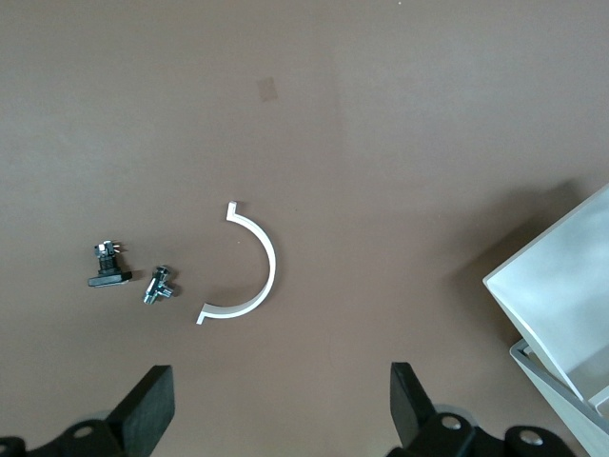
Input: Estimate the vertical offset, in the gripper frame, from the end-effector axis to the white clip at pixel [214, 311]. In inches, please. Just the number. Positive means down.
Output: 3.8
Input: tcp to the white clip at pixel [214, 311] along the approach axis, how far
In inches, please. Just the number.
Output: 15.7
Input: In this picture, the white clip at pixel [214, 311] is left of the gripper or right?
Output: left
